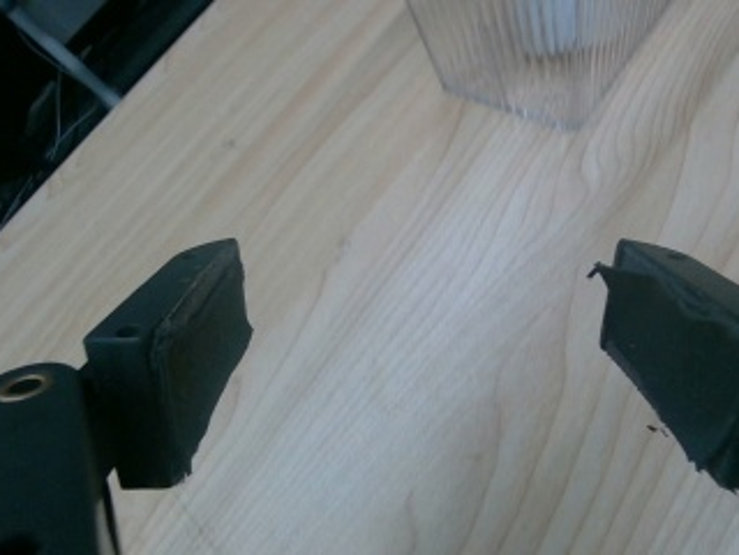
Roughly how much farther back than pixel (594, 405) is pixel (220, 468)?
45 mm.
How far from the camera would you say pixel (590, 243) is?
198 mm.
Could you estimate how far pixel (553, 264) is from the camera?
201 mm.
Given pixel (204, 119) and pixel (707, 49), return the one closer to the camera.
Pixel (707, 49).
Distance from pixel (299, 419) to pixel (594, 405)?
118 mm.
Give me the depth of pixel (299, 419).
215 mm.
